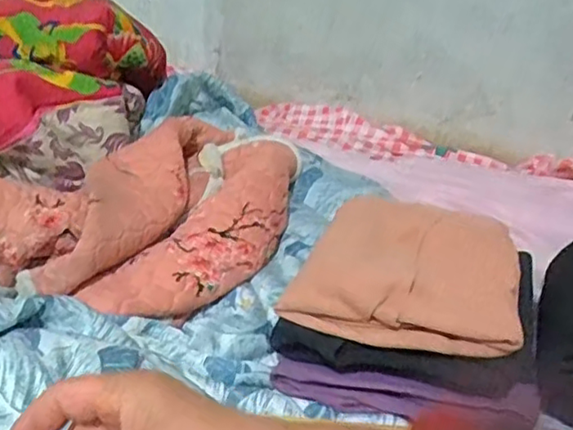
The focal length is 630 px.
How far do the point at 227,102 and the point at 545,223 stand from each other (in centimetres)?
56.6

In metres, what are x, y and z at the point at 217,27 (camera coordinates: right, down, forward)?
(-0.149, -0.402, 1.343)

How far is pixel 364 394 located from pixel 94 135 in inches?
21.83

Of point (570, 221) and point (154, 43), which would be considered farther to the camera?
point (154, 43)

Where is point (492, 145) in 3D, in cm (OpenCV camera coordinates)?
(38.4, -12.9, 118.9)

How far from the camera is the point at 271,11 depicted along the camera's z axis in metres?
1.31

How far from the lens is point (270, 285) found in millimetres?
760

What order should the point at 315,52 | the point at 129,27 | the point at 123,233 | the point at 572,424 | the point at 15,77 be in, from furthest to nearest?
the point at 315,52
the point at 129,27
the point at 15,77
the point at 123,233
the point at 572,424

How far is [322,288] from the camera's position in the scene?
602mm

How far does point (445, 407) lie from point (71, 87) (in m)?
0.65

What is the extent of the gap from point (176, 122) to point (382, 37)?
44.2cm

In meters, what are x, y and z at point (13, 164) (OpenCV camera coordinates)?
(-0.395, -0.073, 0.897)

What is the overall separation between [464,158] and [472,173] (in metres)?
0.07

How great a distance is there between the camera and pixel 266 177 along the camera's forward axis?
2.754ft

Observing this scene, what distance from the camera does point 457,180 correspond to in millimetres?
990

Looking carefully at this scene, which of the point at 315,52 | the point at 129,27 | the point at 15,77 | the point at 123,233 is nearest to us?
the point at 123,233

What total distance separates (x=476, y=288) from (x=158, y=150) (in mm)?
453

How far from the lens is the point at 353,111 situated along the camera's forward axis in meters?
1.24

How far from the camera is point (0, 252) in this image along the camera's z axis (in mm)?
727

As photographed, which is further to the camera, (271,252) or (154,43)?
(154,43)

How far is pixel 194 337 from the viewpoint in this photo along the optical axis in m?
0.67

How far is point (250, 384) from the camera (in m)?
0.64
